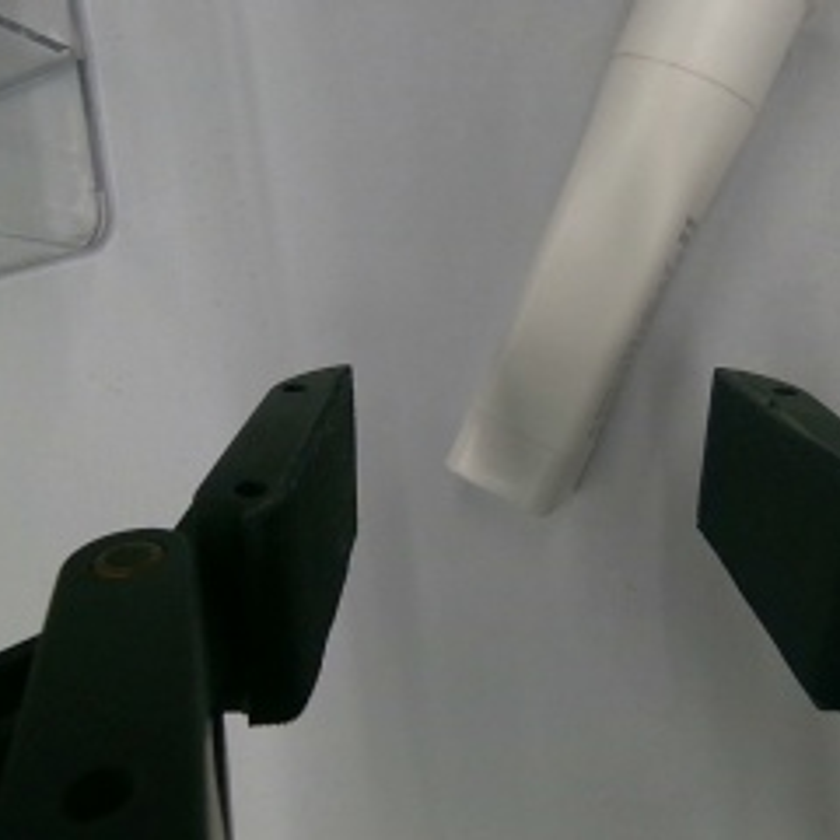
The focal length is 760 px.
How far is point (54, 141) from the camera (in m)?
0.176
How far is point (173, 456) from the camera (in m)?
0.175
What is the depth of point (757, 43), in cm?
10.8
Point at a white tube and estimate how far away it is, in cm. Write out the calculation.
Pixel: (624, 246)
Edge pixels: (558, 205), (676, 260)
Size in pixels = √((676 - 558)² + (260 - 205)²) = 130 px
Real size ≈ 2.0 cm
Distance from the camera = focal length · real size / size in pixels = 760 · 2.0 / 130 = 11.7 cm
